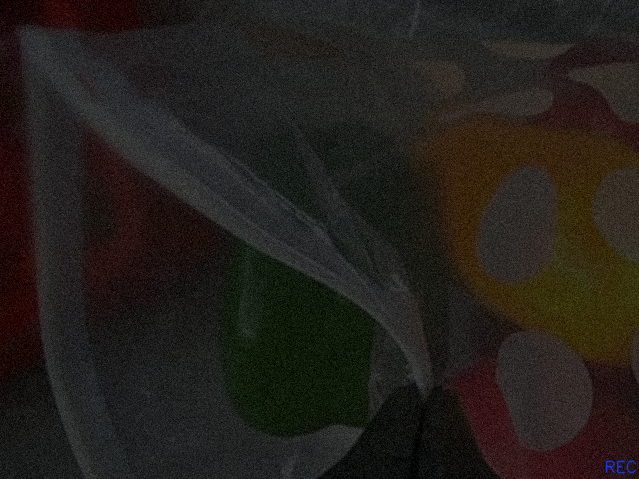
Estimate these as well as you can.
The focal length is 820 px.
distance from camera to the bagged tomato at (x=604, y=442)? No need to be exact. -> 19 cm
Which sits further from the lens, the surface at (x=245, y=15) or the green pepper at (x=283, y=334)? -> the surface at (x=245, y=15)
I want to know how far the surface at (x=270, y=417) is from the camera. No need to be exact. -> 24 cm
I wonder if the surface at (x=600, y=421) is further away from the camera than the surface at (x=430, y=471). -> yes
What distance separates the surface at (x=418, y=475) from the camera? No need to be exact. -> 10 cm
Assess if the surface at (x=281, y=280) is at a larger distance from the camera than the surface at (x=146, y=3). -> no
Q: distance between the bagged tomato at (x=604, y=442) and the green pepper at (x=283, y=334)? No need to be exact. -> 9 cm
